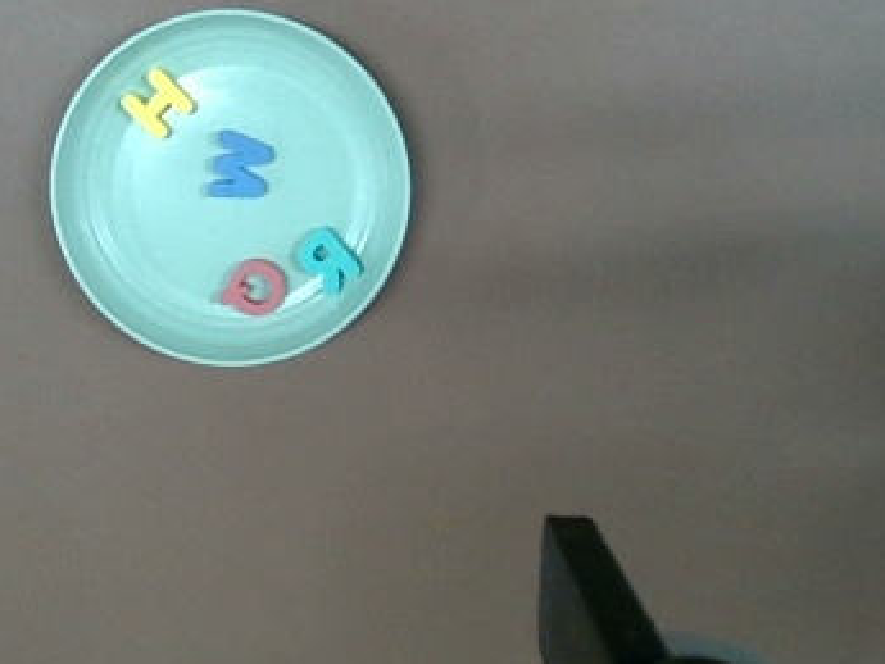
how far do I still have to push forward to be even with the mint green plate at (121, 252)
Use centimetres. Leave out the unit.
40.2

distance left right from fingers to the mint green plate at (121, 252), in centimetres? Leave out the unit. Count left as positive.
9.9

